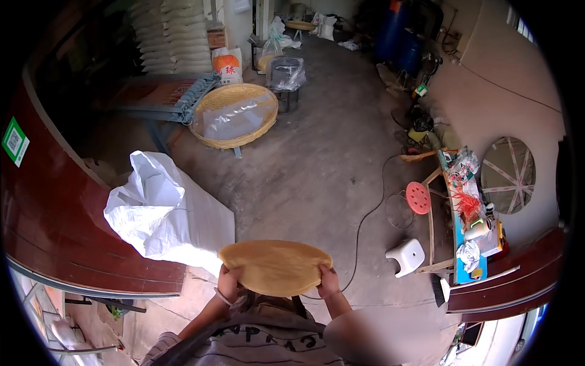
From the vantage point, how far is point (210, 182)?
1577 millimetres

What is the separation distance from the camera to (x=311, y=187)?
161.9 cm

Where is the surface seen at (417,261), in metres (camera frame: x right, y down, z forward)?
(1.093, 0.636, 1.170)

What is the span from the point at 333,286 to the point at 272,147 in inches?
60.41

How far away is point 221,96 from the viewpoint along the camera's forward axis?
1.62 meters

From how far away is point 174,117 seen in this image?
1.15 meters

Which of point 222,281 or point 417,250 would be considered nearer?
point 222,281

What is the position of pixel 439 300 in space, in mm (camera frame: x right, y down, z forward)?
(1590, 1197, 1157)

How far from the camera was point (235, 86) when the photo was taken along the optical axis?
165.3cm

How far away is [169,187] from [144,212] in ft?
0.62

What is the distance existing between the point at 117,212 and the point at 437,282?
230.6cm

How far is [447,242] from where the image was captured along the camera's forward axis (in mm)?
1520

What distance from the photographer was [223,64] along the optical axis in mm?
1819

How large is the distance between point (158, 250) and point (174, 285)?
73.4cm

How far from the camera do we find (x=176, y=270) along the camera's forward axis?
106.3cm

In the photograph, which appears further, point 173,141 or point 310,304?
point 173,141

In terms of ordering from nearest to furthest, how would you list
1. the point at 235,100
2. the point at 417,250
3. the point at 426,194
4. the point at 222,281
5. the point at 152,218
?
the point at 222,281 < the point at 152,218 < the point at 417,250 < the point at 426,194 < the point at 235,100

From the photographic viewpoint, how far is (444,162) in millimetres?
1247

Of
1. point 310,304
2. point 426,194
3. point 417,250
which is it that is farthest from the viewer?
point 426,194

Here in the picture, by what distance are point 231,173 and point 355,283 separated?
1423mm

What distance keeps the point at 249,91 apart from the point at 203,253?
1566mm

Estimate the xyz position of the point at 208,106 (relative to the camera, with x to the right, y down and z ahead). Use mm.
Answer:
(-742, -751, 1588)

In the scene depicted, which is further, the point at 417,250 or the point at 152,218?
the point at 417,250
